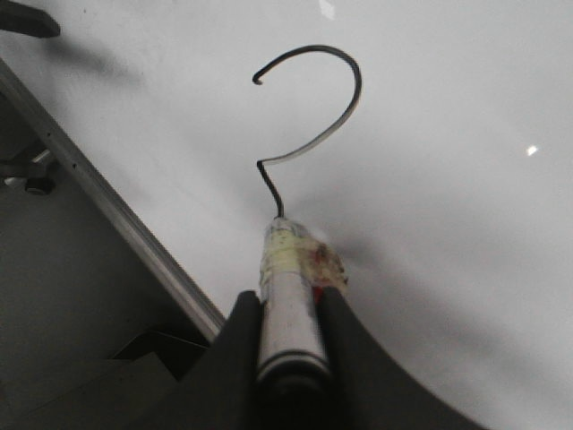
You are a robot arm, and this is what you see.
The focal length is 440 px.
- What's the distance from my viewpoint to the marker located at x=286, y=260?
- 14 centimetres
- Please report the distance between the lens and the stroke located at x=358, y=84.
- 18 centimetres
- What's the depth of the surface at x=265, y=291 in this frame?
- 12 centimetres
